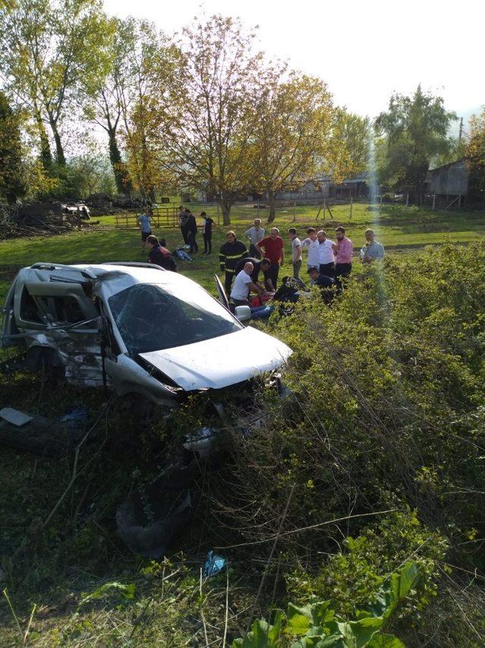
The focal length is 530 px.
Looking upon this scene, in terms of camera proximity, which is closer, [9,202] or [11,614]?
[11,614]

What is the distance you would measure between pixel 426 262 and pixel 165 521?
619cm

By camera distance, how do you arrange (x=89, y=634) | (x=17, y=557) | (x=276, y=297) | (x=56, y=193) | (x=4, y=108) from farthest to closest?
1. (x=56, y=193)
2. (x=4, y=108)
3. (x=276, y=297)
4. (x=17, y=557)
5. (x=89, y=634)

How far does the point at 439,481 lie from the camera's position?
3.61m

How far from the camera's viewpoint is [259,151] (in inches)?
1110

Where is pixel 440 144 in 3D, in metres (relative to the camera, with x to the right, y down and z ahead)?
(18.72, -16.93, 50.31)

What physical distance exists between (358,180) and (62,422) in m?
65.3

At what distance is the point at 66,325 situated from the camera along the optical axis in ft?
22.1

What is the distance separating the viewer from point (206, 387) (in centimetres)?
477

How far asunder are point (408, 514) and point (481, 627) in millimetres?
749

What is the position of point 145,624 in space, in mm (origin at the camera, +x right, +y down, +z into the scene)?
(-567, 1749, 3100)

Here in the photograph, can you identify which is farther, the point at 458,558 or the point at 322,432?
the point at 322,432

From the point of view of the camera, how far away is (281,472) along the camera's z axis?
413 centimetres

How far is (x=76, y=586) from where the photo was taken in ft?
12.4

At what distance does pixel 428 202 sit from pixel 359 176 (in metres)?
29.6

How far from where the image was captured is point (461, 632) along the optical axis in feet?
8.83

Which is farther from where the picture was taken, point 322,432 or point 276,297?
point 276,297

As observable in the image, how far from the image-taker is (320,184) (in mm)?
31656

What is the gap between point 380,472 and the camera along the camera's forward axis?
3904 millimetres

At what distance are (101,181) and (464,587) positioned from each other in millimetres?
55929

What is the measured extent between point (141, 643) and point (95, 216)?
40746mm

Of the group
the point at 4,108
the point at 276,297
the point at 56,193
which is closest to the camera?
the point at 276,297

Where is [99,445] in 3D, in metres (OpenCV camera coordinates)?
(-1.42, 1.21, 5.29)
